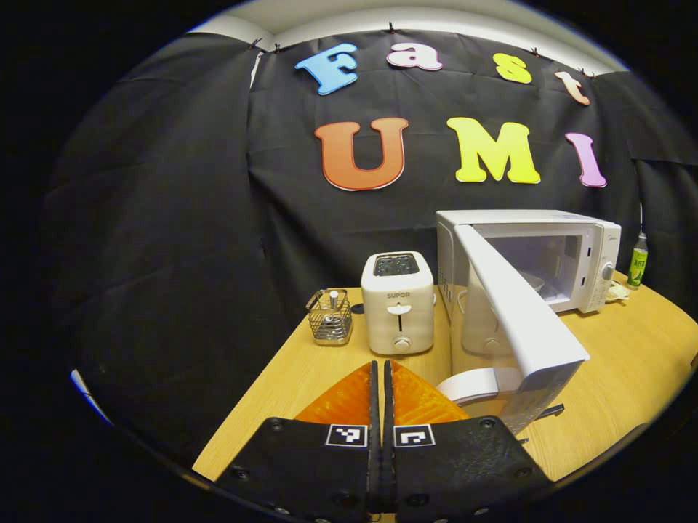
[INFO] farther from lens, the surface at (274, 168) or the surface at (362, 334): surface at (274, 168)
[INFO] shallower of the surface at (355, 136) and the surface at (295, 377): surface at (295, 377)
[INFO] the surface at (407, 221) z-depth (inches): 26.7
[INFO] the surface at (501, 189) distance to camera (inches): 24.0
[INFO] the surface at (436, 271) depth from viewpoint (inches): 26.6
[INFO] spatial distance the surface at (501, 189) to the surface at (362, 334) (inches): 26.1
